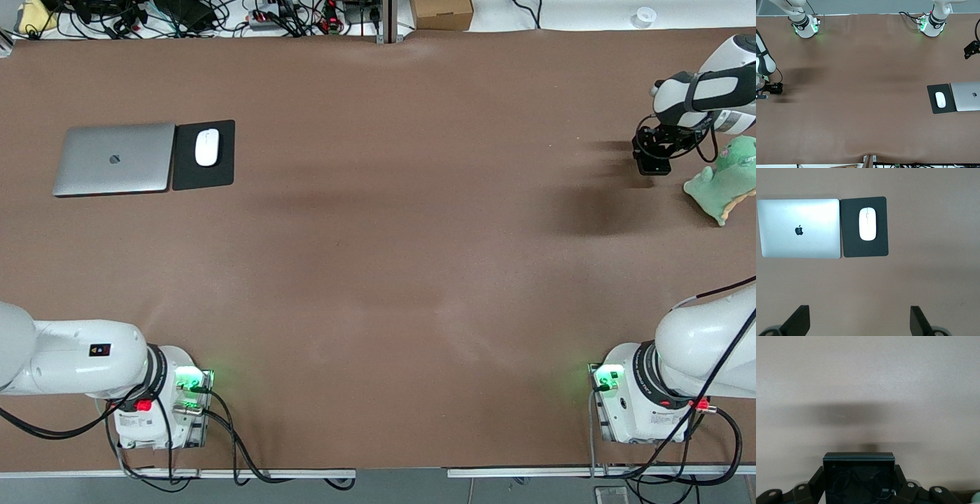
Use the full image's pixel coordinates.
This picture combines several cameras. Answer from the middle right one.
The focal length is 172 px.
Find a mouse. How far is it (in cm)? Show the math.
Position in the image: (868, 223)
Opposite edges: (868, 207), (868, 240)
Apparent size = 240 - 207 = 33 px
Physical size ≈ 11.4 cm
Depth = focal length · physical size / apparent size = 172 · 11.4 / 33 = 59.4 cm
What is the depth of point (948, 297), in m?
0.629
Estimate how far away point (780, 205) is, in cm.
60.6
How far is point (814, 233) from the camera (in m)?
0.614
